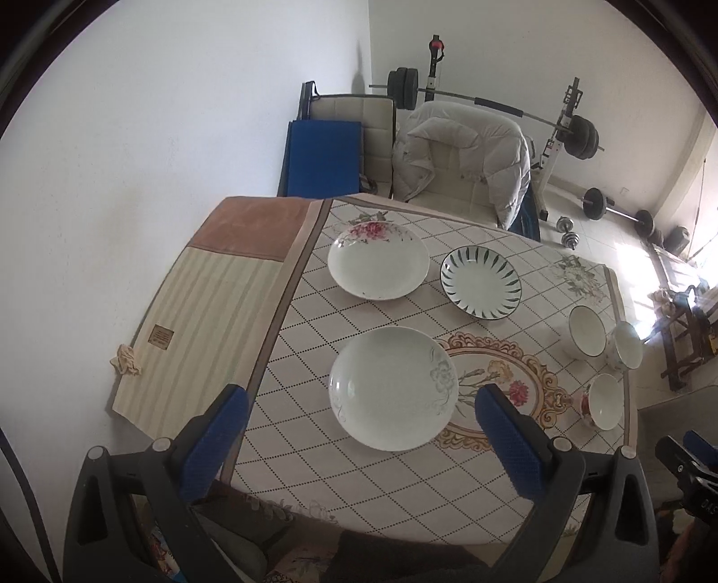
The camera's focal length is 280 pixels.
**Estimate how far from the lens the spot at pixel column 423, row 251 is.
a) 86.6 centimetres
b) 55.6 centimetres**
b) 55.6 centimetres

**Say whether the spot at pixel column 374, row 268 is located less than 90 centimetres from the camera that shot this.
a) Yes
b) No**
a) Yes

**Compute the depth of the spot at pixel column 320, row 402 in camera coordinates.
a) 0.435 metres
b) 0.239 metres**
a) 0.435 metres

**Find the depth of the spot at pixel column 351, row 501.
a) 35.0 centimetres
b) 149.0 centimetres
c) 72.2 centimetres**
a) 35.0 centimetres

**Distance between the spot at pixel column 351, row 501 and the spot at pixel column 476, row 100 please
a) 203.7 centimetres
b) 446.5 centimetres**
a) 203.7 centimetres

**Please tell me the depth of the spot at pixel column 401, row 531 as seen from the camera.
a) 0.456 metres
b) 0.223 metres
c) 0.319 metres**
c) 0.319 metres

